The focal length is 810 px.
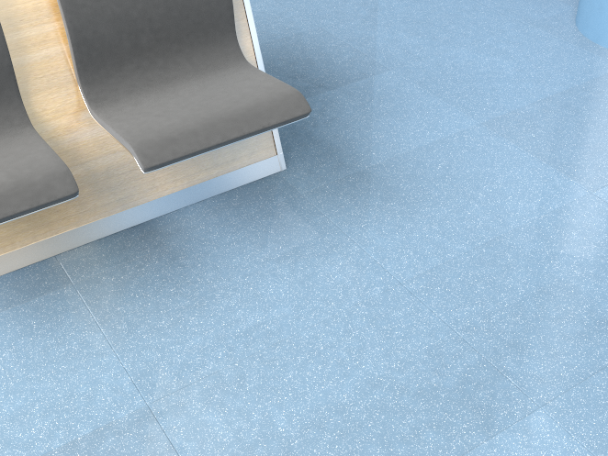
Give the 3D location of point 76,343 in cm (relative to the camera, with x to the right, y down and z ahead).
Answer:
(-56, 29, 203)

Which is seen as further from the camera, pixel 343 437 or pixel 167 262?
pixel 167 262

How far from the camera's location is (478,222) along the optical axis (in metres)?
2.39

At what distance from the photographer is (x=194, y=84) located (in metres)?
2.28

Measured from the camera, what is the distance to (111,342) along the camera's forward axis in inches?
79.9

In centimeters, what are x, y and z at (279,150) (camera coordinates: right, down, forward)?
(-8, -25, 259)

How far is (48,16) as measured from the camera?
84.2 inches

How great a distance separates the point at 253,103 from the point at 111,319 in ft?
2.20

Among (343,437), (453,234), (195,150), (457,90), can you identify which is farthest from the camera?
(457,90)

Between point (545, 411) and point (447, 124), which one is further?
point (447, 124)

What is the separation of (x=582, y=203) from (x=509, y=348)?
0.68 metres

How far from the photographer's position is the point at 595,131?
278 centimetres

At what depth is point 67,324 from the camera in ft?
6.83

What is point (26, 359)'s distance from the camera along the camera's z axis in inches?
78.3

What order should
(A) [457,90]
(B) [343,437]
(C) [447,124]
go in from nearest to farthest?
1. (B) [343,437]
2. (C) [447,124]
3. (A) [457,90]

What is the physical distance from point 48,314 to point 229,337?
483mm

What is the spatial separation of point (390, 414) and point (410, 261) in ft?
1.73

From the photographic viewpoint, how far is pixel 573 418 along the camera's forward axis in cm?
184

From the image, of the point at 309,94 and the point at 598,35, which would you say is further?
the point at 598,35

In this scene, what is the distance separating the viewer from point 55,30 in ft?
7.07

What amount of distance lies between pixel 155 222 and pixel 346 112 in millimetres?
868

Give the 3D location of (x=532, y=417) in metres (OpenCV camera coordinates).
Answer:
(0.50, 0.42, 1.84)

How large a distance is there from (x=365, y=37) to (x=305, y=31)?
26 centimetres
